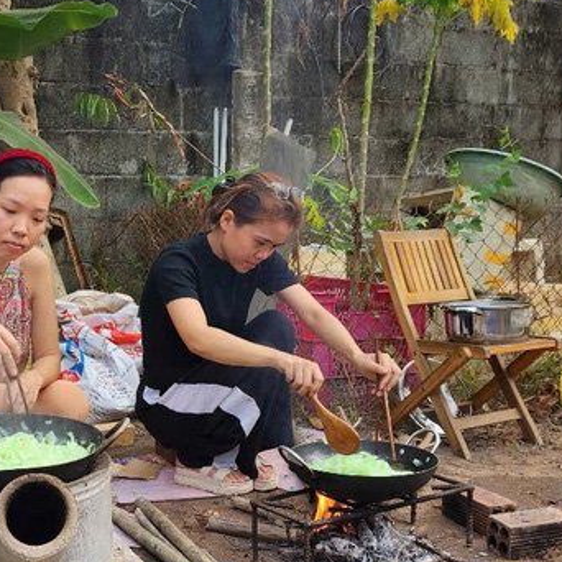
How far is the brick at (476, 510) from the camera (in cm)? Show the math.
Edge pixels: (441, 506), (517, 507)
Real size ≈ 30.5 cm
Apparent size = √((517 − 441)² + (507 − 506)²) = 76 px
Focal length ≈ 920 px
Distance from the camera = focal length × real size ÷ apparent size = 920 × 30.5 ÷ 76 = 369.2 cm
